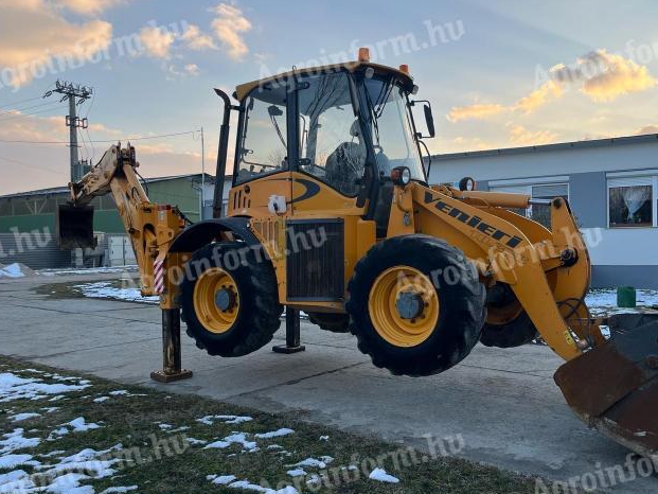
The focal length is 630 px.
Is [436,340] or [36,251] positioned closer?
[436,340]

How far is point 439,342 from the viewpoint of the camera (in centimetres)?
446

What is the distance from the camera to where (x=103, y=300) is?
1680 centimetres

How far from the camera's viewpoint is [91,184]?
8078 millimetres

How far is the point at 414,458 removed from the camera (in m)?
4.36

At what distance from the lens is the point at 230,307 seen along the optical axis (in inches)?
241

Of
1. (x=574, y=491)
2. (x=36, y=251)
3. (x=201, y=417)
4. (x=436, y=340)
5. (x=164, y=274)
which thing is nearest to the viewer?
(x=574, y=491)

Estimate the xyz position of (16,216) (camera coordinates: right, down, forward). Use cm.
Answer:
(-2214, -212, 4587)

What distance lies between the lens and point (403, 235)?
191 inches

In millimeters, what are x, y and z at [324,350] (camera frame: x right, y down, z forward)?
(-56, 1434, 8700)

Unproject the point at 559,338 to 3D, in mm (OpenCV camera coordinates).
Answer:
(1743, 691, 4642)

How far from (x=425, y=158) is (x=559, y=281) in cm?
192

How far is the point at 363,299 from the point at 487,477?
1.60 m

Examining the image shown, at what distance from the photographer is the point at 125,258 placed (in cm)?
3681

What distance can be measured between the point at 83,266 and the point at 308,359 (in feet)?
98.2

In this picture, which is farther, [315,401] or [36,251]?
[36,251]

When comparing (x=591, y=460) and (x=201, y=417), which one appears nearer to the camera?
(x=591, y=460)

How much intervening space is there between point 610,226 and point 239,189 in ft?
38.3

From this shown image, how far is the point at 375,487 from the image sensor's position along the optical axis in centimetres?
386

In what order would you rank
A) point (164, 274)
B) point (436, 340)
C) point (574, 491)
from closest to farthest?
point (574, 491) < point (436, 340) < point (164, 274)

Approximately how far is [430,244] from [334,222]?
120 centimetres

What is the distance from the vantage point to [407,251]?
470 centimetres

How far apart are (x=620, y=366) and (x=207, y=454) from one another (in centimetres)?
292
